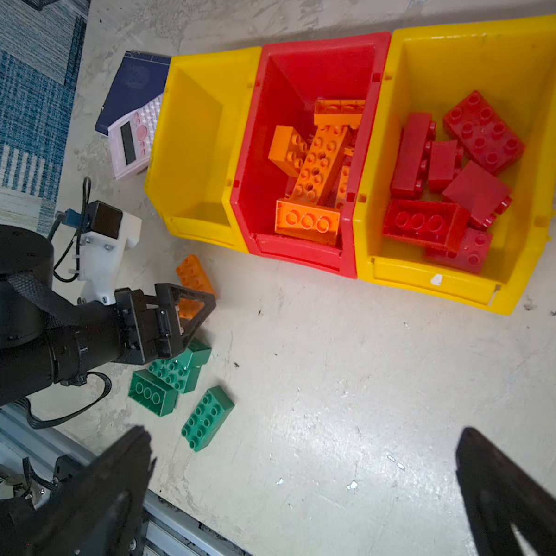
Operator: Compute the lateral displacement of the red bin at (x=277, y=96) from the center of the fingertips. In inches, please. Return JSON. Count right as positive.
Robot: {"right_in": -0.8}
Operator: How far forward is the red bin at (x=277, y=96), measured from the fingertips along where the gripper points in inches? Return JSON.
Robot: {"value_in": 11.2}
